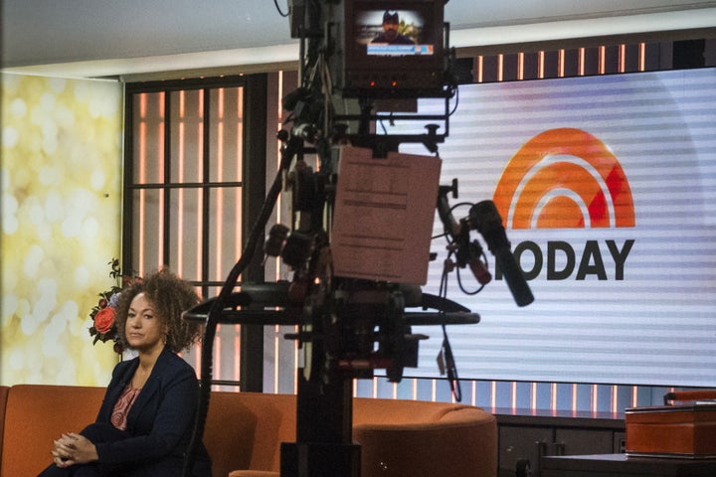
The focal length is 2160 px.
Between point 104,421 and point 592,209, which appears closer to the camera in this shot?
point 104,421

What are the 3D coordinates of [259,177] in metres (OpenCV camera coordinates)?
(-0.52, -0.32, 11.30)

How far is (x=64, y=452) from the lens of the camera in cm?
722

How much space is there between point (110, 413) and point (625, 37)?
119 inches

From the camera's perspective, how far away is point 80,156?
36.9ft

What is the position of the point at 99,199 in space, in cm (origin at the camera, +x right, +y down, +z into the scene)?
(-138, -21, 1156)

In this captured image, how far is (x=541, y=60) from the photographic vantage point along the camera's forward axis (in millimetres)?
10750

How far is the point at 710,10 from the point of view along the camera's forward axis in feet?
27.7

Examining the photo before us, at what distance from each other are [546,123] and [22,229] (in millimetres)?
2697

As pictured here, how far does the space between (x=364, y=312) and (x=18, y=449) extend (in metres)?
5.70

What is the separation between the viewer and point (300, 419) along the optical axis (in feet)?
12.7

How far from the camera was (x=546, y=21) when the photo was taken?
8.84m

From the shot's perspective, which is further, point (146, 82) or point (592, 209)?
point (146, 82)

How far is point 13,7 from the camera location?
9.58 metres

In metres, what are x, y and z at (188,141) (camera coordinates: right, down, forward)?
(-0.92, -0.53, 11.71)

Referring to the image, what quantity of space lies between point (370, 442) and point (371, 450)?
0.9 inches

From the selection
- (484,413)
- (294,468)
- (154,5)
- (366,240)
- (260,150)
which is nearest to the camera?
(366,240)

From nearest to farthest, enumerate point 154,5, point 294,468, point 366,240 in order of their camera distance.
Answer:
point 366,240 < point 294,468 < point 154,5

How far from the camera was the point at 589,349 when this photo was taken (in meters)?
9.65

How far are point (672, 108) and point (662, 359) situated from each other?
1.10 metres

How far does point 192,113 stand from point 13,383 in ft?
6.20

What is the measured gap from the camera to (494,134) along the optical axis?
10133mm

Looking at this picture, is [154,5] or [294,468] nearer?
[294,468]
